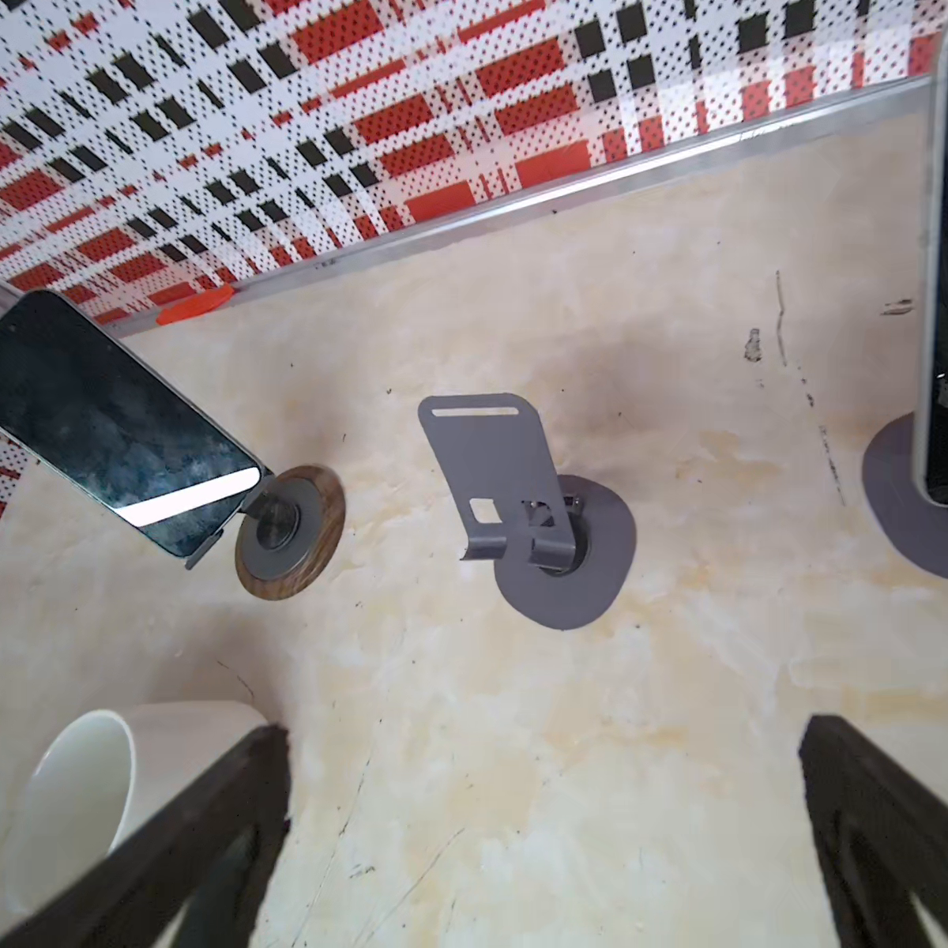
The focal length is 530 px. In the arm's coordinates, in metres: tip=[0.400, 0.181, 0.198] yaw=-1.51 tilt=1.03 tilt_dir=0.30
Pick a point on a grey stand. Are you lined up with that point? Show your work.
Grey stand: pixel (555, 538)
Where the gripper would land if lowered vertically: (692, 786)
Offset right in the picture ≈ -0.042 m
Offset up in the picture ≈ 0.095 m
Picture right, in the arm's axes = (cos(yaw), sin(yaw)) = (cos(-1.51), sin(-1.51)) = (0.061, -0.998)
Picture up, in the arm's axes = (-sin(yaw), cos(yaw)) = (0.998, 0.061)
Move = offset right * picture right + offset up * picture up = -0.042 * (0.061, -0.998) + 0.095 * (0.998, 0.061) = (0.092, 0.048) m
Target = tip + move = (0.400, 0.181) + (0.092, 0.048) = (0.492, 0.229) m
Length of the move = sqrt(0.092^2 + 0.048^2) = 0.104 m
Lined up (within 0.02 m)? 0.104 >= 0.02, so no
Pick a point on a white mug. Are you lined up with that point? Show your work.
White mug: pixel (81, 807)
Where the gripper would land if lowered vertically: (692, 786)
Offset right in the picture ≈ -0.308 m
Offset up in the picture ≈ -0.013 m
Picture right, in the arm's axes = (cos(yaw), sin(yaw)) = (cos(-1.51), sin(-1.51)) = (0.061, -0.998)
Picture up, in the arm's axes = (-sin(yaw), cos(yaw)) = (0.998, 0.061)
Move = offset right * picture right + offset up * picture up = -0.308 * (0.061, -0.998) + (-0.013) * (0.998, 0.061) = (-0.032, 0.307) m
Target = tip + move = (0.400, 0.181) + (-0.032, 0.307) = (0.368, 0.488) m
Length of the move = sqrt((-0.032)^2 + 0.307^2) = 0.309 m
Lined up (within 0.02 m)? 0.309 >= 0.02, so no
